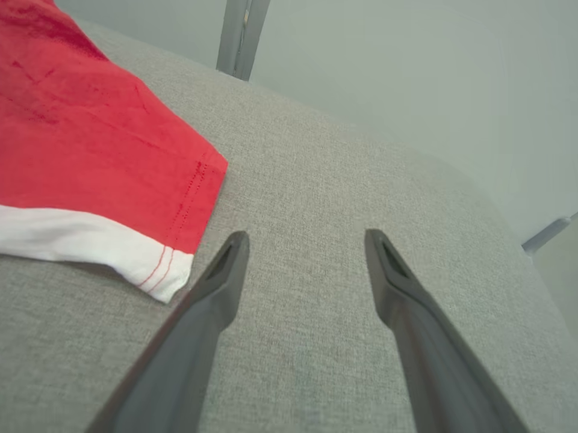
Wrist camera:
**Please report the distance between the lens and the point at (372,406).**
About 0.16 metres from the camera.

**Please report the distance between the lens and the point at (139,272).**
About 0.14 metres from the camera.

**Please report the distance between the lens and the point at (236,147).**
About 0.25 metres from the camera.

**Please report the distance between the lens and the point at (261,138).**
About 0.27 metres from the camera.

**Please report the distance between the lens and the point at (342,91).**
About 0.65 metres from the camera.

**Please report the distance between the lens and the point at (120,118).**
About 0.19 metres from the camera.

